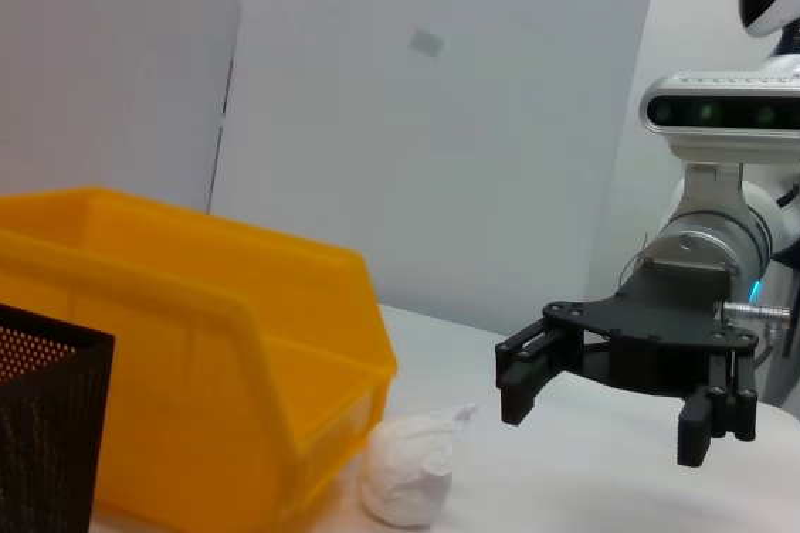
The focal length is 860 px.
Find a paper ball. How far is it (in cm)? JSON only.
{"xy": [409, 469], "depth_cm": 42.2}
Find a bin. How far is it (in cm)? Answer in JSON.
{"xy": [190, 336], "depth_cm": 37.2}
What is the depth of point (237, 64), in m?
0.888
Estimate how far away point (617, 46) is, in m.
0.825
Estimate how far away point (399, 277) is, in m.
0.887
